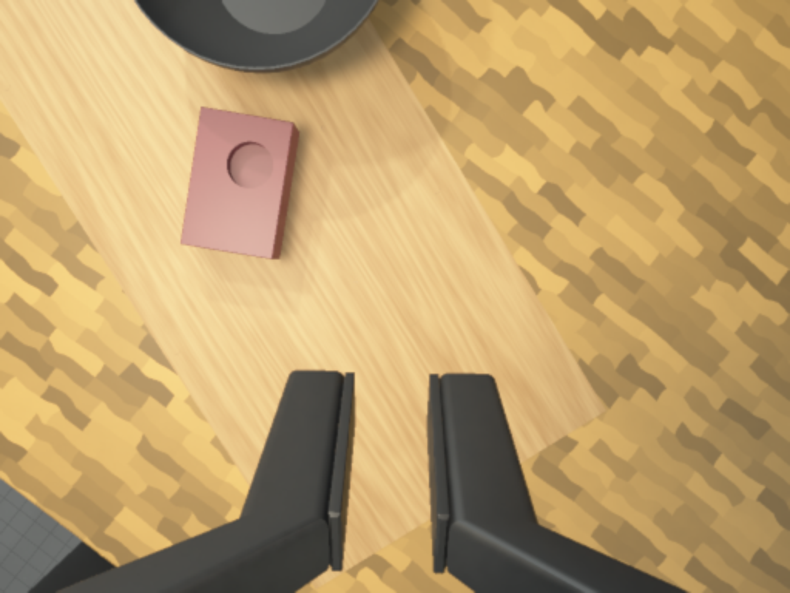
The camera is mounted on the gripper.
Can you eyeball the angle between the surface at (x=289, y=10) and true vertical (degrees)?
roughly 90 degrees
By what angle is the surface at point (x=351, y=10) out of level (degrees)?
roughly 51 degrees
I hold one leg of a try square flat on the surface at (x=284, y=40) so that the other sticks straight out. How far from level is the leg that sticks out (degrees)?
roughly 48 degrees
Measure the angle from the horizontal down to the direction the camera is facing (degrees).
roughly 87 degrees
